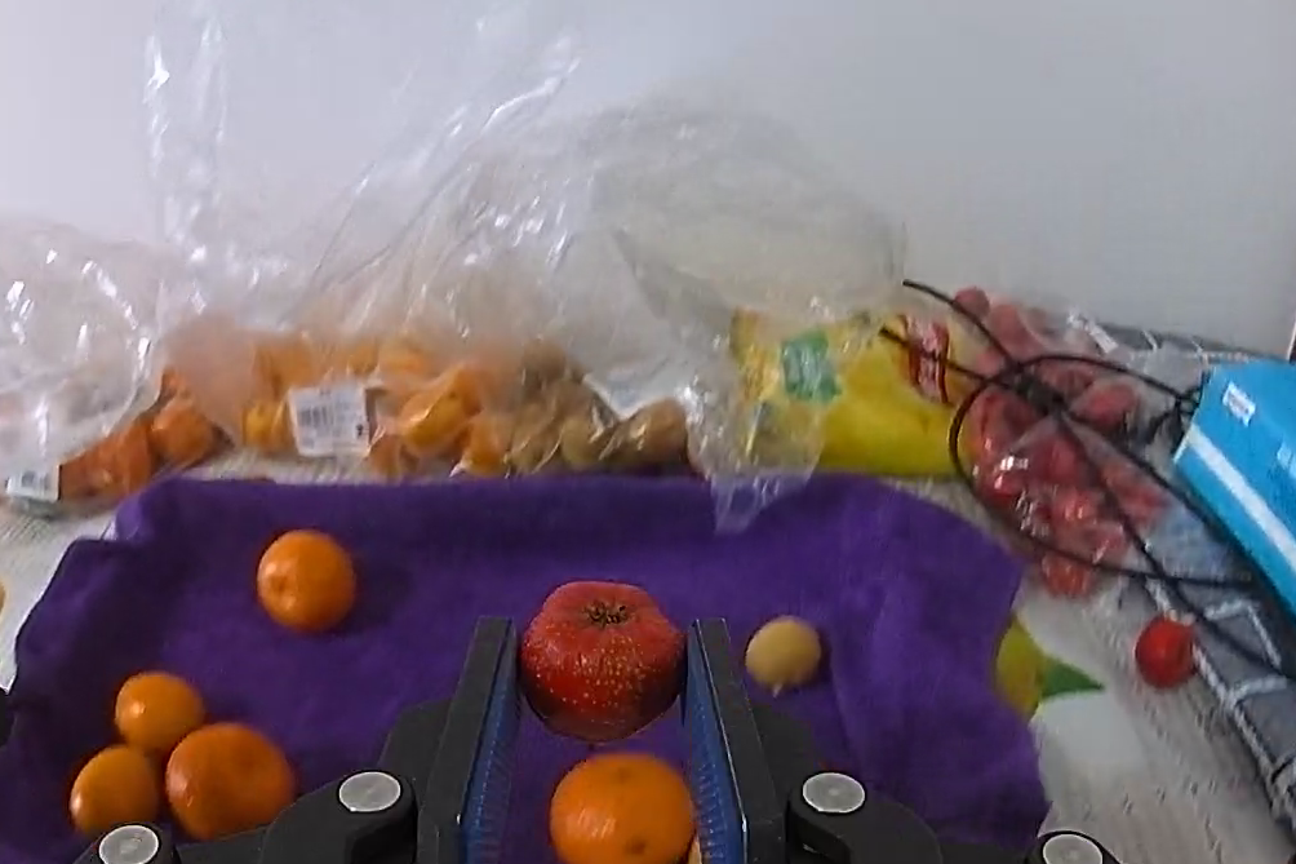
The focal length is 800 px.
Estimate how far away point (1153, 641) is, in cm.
23.8
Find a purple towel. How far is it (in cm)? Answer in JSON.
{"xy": [897, 583], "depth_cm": 25.9}
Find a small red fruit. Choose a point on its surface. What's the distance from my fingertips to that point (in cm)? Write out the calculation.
Where the fingertips would meet: pixel (607, 658), depth ≈ 12.9 cm
Small red fruit: pixel (603, 656), depth ≈ 10.7 cm
Forward = object depth - fingertip depth = 10.7 - 12.9 = -2.2 cm
Right of the fingertips ≈ -0.1 cm
Down from the fingertips ≈ -0.7 cm
Straight-line distance = √(forward² + right² + down²) = √((-2.2)² + (-0.1)² + (-0.7)²) = 2.3 cm
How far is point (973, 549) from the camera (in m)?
0.283
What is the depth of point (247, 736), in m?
0.223
